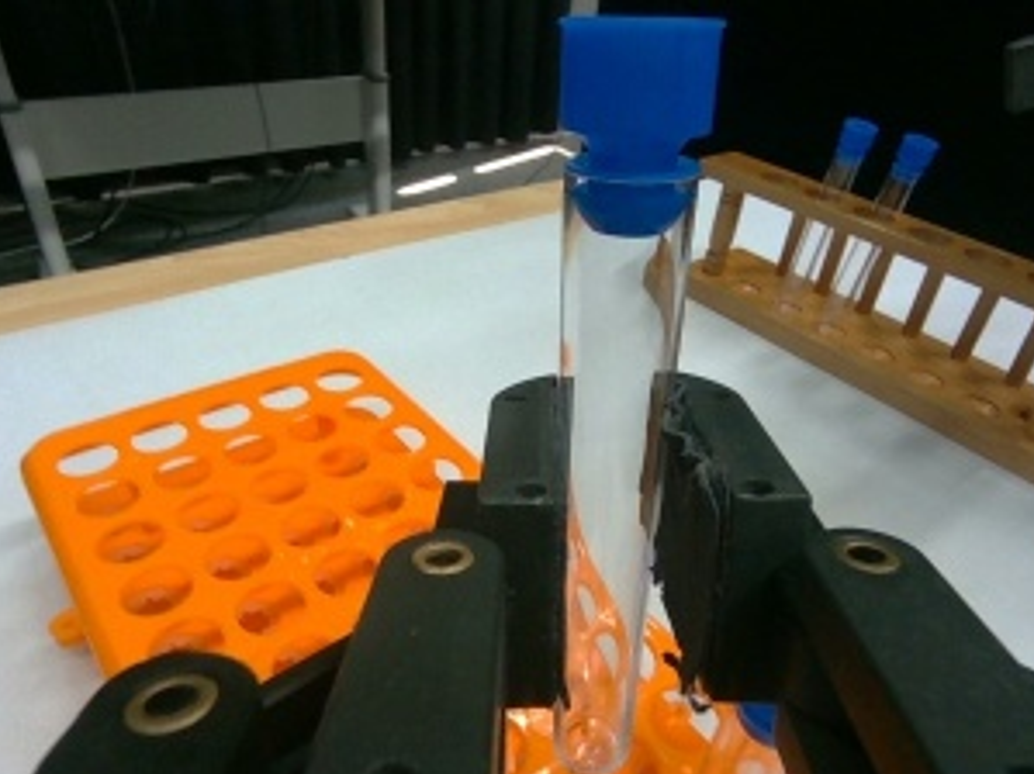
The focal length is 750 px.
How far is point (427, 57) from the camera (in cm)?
231.3
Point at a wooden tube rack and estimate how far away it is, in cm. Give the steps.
Location: (1025, 423)
Edges: (878, 394), (940, 230)
Apparent span = sqrt((940 - 878)^2 + (394 - 230)^2) = 175 px
True span ≈ 8.8 cm
Distance from the camera = focal length * true span / apparent span = 750 * 8.8 / 175 = 37.7 cm
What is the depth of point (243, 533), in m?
0.223
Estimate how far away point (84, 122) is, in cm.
148.5
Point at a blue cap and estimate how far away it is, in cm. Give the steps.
Location: (638, 60)
Edges: (561, 124), (710, 124)
Apparent span = 710 - 561 = 149 px
True span ≈ 1.3 cm
Distance from the camera = focal length * true span / apparent span = 750 * 1.3 / 149 = 6.5 cm
